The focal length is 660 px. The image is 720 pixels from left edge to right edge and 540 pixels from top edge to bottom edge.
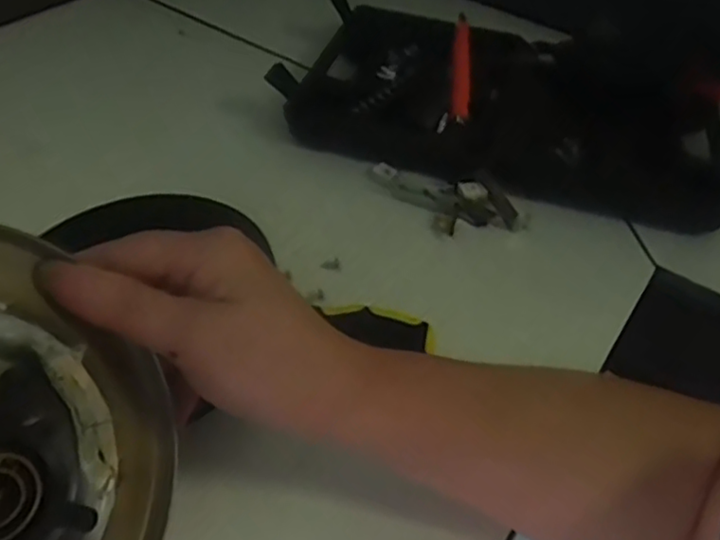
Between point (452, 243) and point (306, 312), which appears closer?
point (306, 312)

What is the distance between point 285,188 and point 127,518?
0.930ft

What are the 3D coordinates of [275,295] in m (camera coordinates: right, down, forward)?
(-0.030, 0.009, 0.237)

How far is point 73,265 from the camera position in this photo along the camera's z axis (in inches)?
8.97

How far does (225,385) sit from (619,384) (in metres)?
0.20

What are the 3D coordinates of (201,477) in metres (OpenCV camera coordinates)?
(-0.074, 0.097, 0.312)

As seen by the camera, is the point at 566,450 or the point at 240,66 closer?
the point at 566,450

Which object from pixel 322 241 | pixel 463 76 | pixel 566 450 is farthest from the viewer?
pixel 463 76

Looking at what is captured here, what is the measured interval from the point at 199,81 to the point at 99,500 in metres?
0.44

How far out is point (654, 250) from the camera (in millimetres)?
466

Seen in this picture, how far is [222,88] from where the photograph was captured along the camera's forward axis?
0.58m

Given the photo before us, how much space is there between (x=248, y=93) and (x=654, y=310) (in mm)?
362

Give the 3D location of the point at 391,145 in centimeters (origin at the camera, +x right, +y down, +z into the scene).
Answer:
(2.5, -9.7, 51.9)

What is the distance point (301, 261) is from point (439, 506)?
0.18m

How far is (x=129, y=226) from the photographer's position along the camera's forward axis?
1.305 feet

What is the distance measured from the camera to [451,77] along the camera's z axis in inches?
22.80

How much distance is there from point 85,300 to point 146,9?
54.9 centimetres

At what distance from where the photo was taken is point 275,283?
24.2cm

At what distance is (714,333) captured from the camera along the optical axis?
443 mm

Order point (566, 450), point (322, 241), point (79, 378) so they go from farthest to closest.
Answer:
point (322, 241)
point (566, 450)
point (79, 378)

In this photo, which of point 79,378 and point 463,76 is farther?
point 463,76

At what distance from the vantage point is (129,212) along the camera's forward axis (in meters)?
0.40

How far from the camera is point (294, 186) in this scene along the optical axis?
485mm
